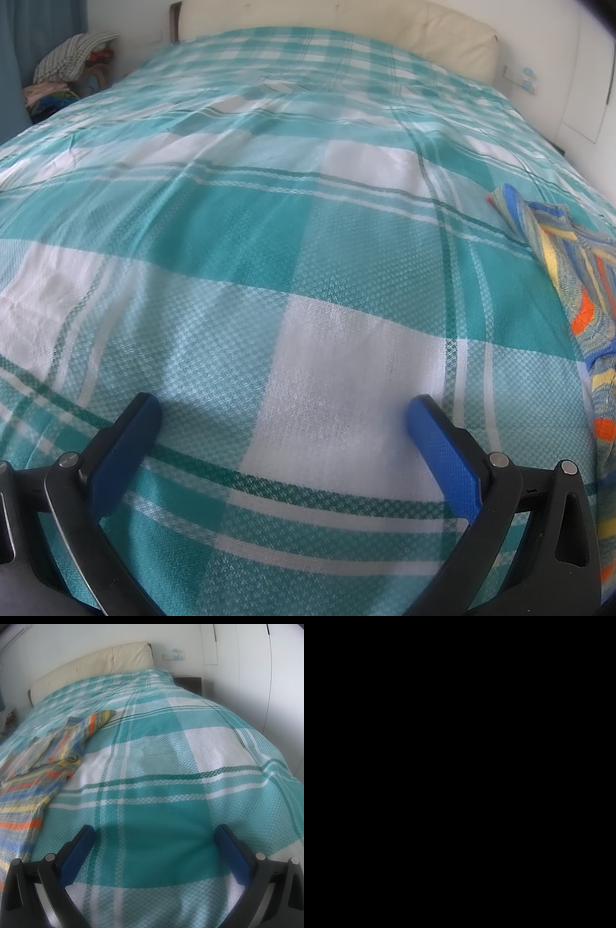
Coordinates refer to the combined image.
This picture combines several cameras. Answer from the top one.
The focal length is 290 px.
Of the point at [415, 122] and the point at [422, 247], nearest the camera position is the point at [422, 247].
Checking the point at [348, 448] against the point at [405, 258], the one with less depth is the point at [348, 448].
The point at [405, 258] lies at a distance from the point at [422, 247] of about 16 mm.
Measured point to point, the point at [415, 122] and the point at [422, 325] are 333 mm apart.
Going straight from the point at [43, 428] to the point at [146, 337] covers 56 mm.
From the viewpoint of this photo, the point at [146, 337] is 95 mm away.
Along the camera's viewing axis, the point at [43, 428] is 66 mm out.
